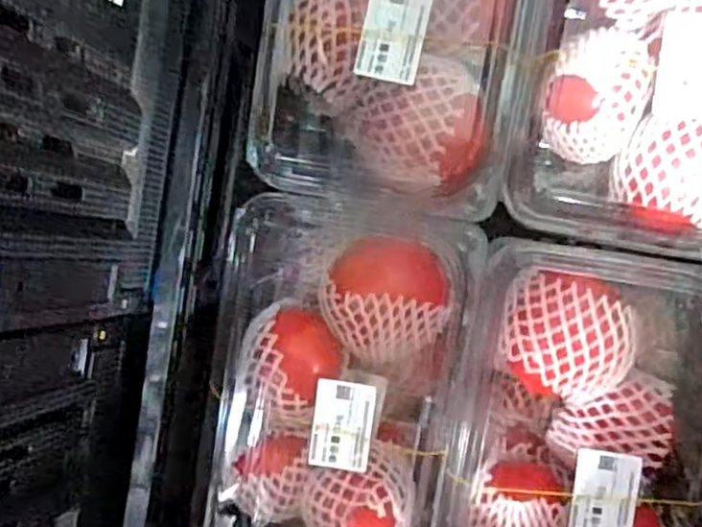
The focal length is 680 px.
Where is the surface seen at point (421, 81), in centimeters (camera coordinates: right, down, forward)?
(4.7, -11.9, 45.6)

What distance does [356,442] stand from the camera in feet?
1.476

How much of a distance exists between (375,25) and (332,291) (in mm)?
175

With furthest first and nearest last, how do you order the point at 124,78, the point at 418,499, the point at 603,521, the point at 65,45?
the point at 418,499 > the point at 603,521 > the point at 124,78 > the point at 65,45

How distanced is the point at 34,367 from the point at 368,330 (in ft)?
0.673

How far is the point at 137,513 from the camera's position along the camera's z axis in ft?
1.398

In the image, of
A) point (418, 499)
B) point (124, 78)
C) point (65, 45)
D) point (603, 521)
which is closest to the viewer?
point (65, 45)

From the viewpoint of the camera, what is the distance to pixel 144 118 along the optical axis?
398 mm

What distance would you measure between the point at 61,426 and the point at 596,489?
331 millimetres

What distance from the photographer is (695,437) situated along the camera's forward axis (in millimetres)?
463

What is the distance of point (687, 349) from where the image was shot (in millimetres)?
485

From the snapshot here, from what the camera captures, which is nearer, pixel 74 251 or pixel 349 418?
pixel 74 251

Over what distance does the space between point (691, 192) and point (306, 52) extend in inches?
10.55

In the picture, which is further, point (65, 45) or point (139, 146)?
point (139, 146)

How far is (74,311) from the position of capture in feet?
1.197

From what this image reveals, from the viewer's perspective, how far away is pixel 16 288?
0.317 metres

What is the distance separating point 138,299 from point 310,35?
0.203m

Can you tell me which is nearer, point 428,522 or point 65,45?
point 65,45

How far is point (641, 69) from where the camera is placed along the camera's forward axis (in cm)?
42.9

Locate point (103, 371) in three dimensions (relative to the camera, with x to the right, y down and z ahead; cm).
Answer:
(-14.7, 6.5, 40.9)

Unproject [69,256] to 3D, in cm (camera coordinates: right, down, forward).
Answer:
(-14.1, -0.3, 35.1)

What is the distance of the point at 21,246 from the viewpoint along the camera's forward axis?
31.5cm

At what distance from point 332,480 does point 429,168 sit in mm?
224
